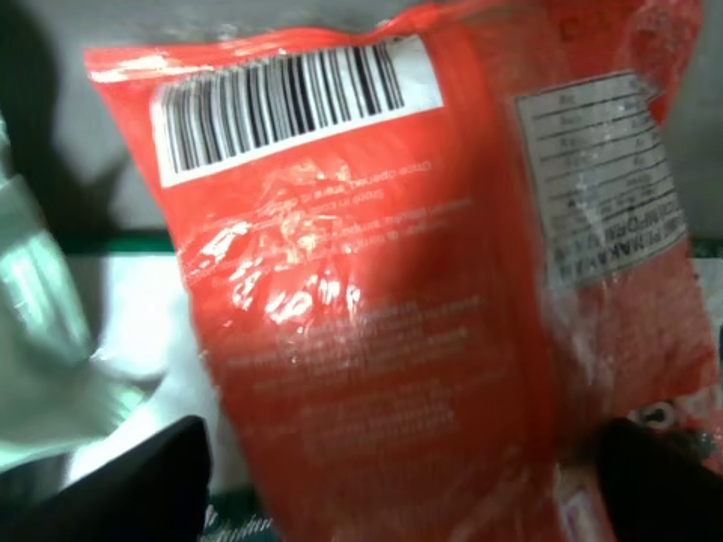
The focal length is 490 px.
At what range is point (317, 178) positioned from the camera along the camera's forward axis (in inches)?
2.94

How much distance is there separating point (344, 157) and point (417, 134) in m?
0.012

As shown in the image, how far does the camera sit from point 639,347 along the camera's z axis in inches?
3.22

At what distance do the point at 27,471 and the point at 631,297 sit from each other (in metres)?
0.115

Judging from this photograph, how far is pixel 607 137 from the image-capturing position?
0.254 ft

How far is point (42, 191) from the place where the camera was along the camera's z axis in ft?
0.323

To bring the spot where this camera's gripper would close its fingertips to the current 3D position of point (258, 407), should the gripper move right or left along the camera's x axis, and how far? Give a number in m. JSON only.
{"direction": "left", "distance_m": 0.023}

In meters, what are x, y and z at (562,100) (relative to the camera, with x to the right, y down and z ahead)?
(0.032, -0.027, 0.075)

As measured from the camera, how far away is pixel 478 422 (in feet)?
0.256

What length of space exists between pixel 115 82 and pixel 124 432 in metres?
0.068

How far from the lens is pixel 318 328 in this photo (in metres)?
0.075

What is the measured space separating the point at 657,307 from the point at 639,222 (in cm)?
1.6

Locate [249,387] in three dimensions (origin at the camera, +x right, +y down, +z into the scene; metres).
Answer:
(-0.017, 0.018, 0.077)

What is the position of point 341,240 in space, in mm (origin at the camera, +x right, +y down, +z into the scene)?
(-3, -5, 74)

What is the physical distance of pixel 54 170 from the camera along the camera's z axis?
0.099 metres

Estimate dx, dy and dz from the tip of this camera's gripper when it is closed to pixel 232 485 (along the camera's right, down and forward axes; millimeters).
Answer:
(-34, 13, 13)

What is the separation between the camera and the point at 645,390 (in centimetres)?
8.4

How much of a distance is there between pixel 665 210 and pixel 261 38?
8.2 cm

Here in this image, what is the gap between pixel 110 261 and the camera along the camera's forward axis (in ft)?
0.325

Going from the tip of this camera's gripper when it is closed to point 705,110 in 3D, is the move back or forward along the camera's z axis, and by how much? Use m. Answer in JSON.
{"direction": "forward", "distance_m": 0.028}

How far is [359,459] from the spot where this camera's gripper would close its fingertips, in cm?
1.9
